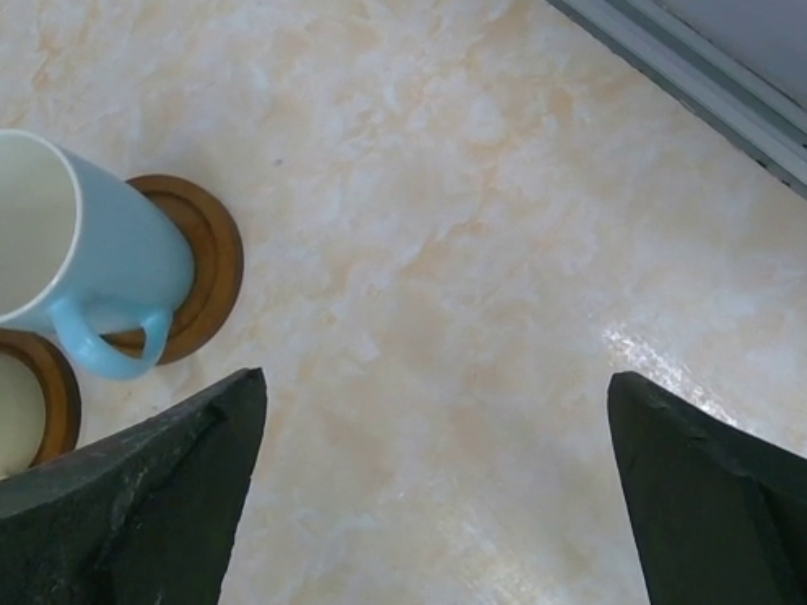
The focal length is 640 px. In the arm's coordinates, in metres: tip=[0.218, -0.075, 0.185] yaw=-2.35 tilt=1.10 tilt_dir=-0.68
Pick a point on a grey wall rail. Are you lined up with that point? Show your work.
Grey wall rail: pixel (713, 78)
Going straight down, the gripper lands at: (510, 409)
Gap right in the picture ~ 0.111 m
Gap up in the picture ~ 0.171 m
Picture right, in the arm's axes = (cos(yaw), sin(yaw)) = (cos(-2.35), sin(-2.35)) = (-0.703, -0.711)
Picture up, in the arm's axes = (-sin(yaw), cos(yaw)) = (0.711, -0.703)
Move = gap right * picture right + gap up * picture up = 0.111 * (-0.703, -0.711) + 0.171 * (0.711, -0.703) = (0.044, -0.199) m
Target = tip + move = (0.218, -0.075) + (0.044, -0.199) = (0.262, -0.274) m
Length of the move = sqrt(0.044**2 + (-0.199)**2) = 0.204 m
Lined up (within 0.02 m)? 0.204 >= 0.02, so no
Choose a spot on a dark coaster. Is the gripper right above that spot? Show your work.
Dark coaster: pixel (202, 259)
Going straight down, the gripper lands at: (510, 409)
Gap right in the picture ~ -0.166 m
Gap up in the picture ~ 0.082 m
Picture right, in the arm's axes = (cos(yaw), sin(yaw)) = (cos(-2.35), sin(-2.35)) = (-0.703, -0.711)
Picture up, in the arm's axes = (-sin(yaw), cos(yaw)) = (0.711, -0.703)
Move = gap right * picture right + gap up * picture up = -0.166 * (-0.703, -0.711) + 0.082 * (0.711, -0.703) = (0.175, 0.060) m
Target = tip + move = (0.218, -0.075) + (0.175, 0.060) = (0.393, -0.015) m
Length of the move = sqrt(0.175**2 + 0.060**2) = 0.185 m
Lined up (within 0.02 m)? 0.185 >= 0.02, so no
